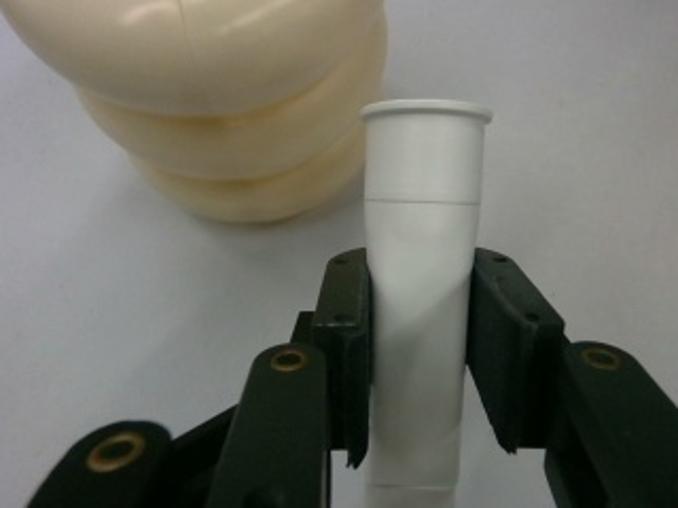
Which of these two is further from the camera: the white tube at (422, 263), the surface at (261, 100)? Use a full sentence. Of the white tube at (422, 263) and the surface at (261, 100), the one with the larger depth is the surface at (261, 100).
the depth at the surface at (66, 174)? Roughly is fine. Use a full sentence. The camera is separated from the surface at (66, 174) by 21 centimetres.
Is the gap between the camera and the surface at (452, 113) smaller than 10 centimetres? yep
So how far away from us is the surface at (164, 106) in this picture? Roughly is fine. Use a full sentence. From the lens, the surface at (164, 106) is about 11 centimetres away.
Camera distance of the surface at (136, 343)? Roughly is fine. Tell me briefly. The depth of the surface at (136, 343) is 18 centimetres.
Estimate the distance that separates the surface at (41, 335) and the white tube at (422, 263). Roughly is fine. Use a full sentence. Measured in 3D, the distance from the surface at (41, 335) to the white tube at (422, 263) is 16 centimetres.
